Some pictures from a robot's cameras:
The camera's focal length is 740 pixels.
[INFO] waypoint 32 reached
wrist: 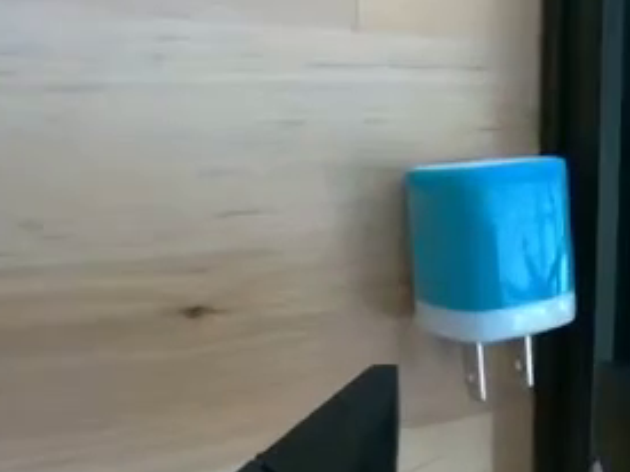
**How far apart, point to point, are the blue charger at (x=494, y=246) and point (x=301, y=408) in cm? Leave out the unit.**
5.8

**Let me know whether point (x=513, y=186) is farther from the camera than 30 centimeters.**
no

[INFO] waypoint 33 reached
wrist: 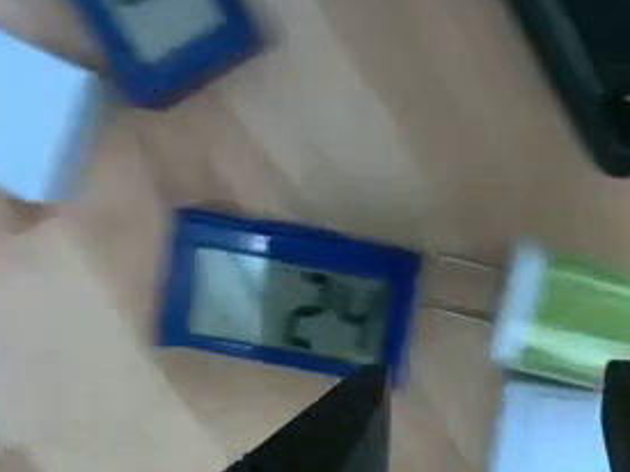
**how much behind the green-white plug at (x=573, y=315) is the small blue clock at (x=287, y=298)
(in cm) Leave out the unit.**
2.7

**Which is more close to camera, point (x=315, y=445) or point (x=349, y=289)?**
point (x=315, y=445)

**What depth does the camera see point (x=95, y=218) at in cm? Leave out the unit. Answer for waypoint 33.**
21.1

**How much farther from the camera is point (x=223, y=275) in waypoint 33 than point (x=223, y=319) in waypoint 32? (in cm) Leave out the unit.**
3.0

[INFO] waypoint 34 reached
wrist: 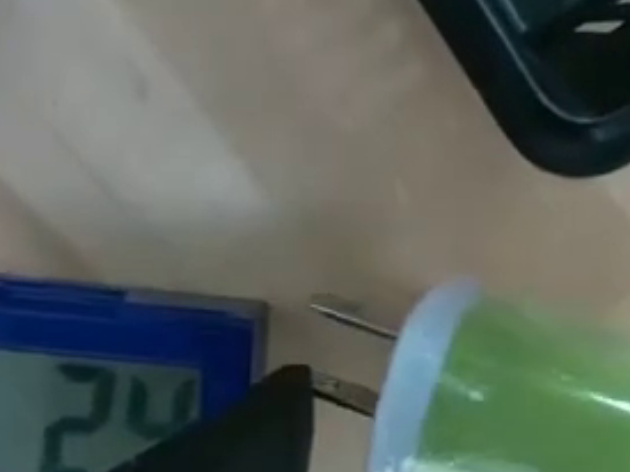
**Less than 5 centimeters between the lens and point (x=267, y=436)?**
no

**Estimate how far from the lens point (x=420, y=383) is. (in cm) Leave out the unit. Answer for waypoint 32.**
17.5

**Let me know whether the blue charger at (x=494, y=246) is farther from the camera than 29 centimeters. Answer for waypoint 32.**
no

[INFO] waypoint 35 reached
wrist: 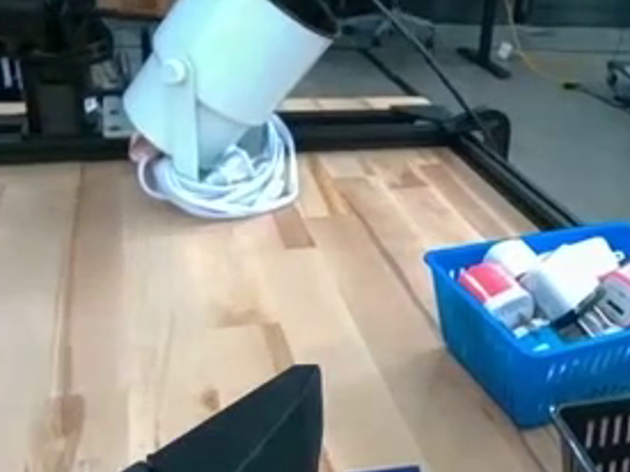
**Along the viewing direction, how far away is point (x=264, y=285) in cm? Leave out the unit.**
51.4

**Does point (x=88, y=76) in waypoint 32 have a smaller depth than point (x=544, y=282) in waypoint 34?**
no

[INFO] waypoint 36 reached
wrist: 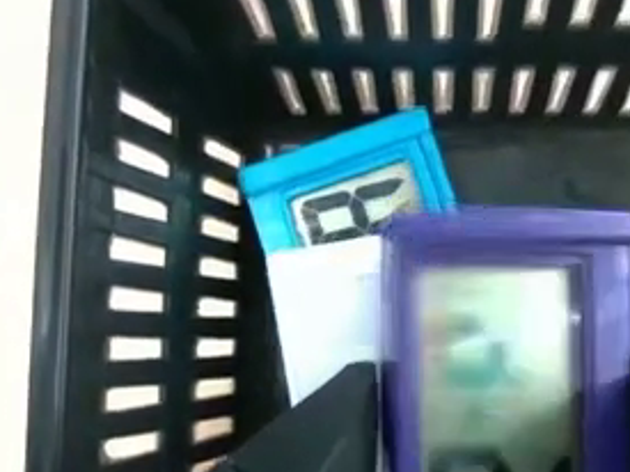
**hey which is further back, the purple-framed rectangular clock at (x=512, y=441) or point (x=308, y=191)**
point (x=308, y=191)

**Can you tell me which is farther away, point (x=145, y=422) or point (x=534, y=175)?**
point (x=534, y=175)

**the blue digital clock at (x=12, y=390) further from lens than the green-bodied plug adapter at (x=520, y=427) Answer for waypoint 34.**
yes

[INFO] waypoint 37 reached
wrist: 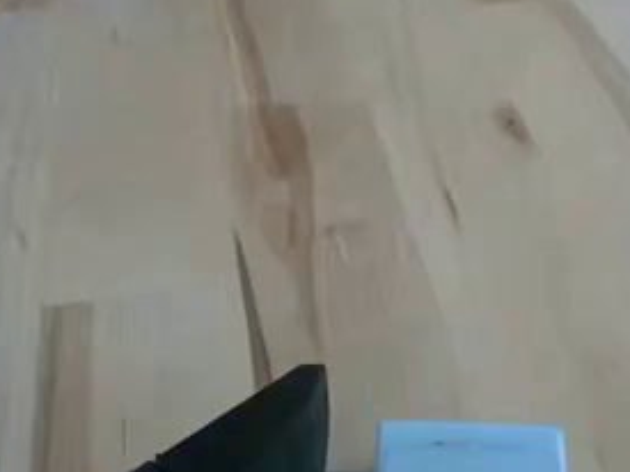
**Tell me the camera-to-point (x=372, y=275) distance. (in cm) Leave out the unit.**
18.0

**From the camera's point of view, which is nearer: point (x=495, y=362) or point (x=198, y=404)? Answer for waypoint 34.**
point (x=495, y=362)

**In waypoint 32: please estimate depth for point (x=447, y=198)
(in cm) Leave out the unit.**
15.1

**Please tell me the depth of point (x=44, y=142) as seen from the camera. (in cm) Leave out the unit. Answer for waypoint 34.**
12.8

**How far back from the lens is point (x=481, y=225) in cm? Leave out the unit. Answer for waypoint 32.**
14.8

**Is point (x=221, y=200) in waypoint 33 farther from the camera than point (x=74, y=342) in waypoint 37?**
yes

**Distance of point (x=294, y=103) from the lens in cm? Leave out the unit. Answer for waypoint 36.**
13.9

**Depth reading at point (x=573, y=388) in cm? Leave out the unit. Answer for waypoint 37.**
15.4

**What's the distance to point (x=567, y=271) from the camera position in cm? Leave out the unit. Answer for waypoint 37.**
17.8

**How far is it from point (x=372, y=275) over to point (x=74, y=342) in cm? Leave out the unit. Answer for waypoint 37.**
6.7

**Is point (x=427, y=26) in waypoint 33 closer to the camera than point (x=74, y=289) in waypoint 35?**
yes

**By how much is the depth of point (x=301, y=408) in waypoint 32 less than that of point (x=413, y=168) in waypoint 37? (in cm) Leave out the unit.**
3.7

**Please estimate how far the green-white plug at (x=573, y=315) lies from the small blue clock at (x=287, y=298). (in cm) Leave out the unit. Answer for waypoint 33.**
7.1

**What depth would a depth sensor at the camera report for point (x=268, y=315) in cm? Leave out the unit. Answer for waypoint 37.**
17.4

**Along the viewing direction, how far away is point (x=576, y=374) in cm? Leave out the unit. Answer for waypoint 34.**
8.9

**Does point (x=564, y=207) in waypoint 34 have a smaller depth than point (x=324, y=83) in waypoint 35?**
yes

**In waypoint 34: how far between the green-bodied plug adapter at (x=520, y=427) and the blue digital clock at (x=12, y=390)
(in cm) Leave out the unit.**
7.7

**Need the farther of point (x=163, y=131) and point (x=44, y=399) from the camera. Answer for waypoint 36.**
point (x=163, y=131)

